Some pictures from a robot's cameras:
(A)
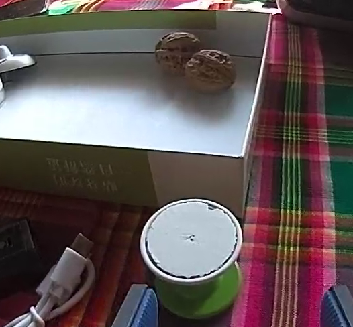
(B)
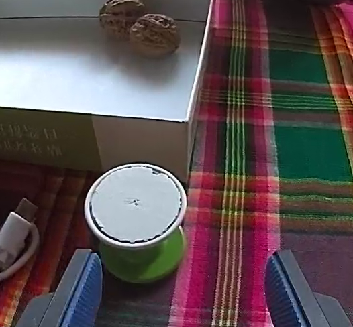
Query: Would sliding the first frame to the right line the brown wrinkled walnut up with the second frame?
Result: no
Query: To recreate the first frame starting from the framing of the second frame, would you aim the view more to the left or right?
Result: left
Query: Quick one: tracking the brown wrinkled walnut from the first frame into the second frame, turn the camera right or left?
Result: left
